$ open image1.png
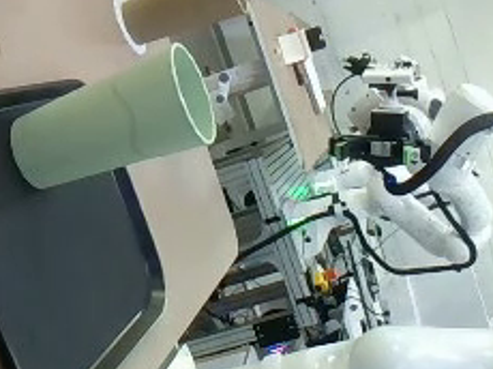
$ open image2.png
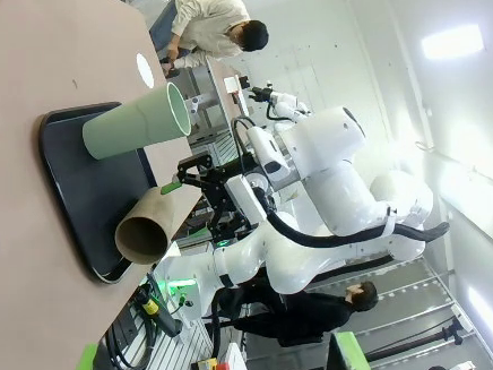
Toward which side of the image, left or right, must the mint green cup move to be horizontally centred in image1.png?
right

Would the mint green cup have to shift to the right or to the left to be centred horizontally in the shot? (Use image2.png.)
right

